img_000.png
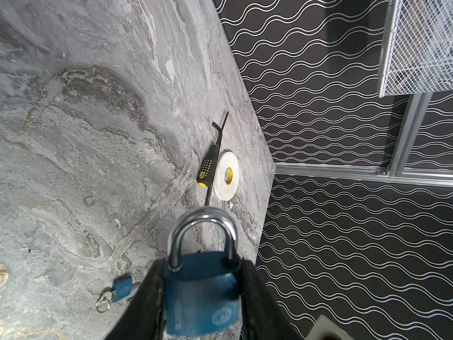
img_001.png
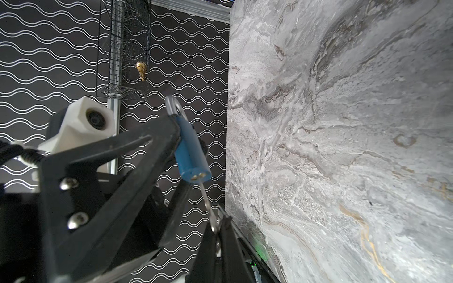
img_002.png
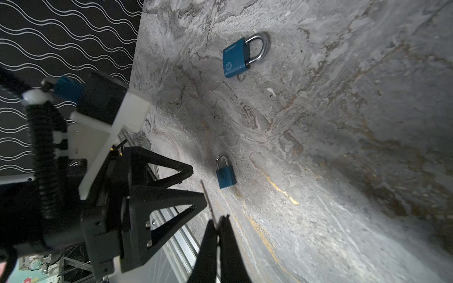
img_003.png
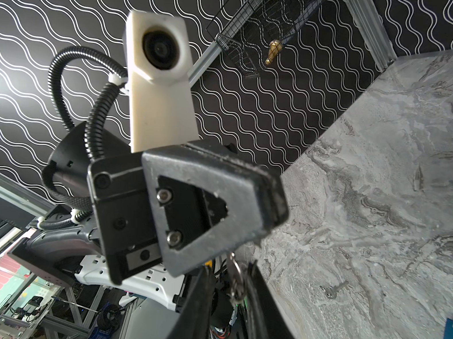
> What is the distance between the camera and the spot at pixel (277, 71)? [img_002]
~17.7 centimeters
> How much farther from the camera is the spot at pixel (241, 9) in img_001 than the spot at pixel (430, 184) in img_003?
18.1 centimeters
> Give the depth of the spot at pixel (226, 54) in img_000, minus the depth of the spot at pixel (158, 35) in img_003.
36.2 centimeters
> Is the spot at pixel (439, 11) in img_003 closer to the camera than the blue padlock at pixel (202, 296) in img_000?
no
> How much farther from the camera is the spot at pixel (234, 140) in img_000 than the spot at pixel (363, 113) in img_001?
35.8 centimeters
